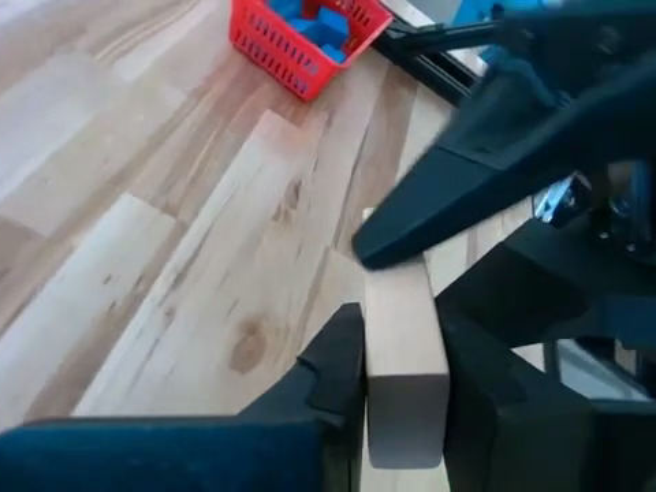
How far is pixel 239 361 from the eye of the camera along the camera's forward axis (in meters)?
0.26

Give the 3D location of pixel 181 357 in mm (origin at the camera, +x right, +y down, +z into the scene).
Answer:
(-80, 61, 246)

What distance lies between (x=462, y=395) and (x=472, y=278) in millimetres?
72

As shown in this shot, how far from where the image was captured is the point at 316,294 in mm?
310

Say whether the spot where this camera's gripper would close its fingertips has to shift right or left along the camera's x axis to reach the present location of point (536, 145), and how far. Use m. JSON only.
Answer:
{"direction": "right", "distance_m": 0.029}

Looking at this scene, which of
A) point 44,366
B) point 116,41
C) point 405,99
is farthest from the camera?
point 405,99

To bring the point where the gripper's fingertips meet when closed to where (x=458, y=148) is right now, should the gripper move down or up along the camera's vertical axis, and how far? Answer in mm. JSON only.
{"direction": "up", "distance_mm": 45}

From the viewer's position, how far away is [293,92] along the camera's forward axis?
409 millimetres

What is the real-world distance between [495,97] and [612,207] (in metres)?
0.05

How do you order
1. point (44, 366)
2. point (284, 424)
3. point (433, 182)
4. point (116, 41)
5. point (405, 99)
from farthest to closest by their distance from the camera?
point (405, 99)
point (116, 41)
point (44, 366)
point (433, 182)
point (284, 424)

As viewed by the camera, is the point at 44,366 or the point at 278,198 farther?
the point at 278,198

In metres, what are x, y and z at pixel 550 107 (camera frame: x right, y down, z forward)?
(0.057, -0.036, 0.110)

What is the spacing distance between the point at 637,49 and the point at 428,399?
3.29 inches

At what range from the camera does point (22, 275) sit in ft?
0.76

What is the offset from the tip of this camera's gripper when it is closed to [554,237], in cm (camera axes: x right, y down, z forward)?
(5.8, -2.3, 3.2)

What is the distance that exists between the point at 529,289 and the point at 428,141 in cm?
38.3

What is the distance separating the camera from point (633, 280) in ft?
0.39

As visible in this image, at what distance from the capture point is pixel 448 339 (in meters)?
0.08

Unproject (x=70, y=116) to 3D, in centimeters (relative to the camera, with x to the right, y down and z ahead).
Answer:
(-16.3, -8.2, 29.0)

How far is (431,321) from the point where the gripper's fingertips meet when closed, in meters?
0.02

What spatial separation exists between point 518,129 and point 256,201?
0.24m

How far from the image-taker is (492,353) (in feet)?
0.25

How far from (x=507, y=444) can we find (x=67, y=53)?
36.4 centimetres

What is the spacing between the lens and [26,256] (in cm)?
23.6

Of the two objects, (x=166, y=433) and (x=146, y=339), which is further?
(x=146, y=339)

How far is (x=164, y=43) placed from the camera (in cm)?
36.4
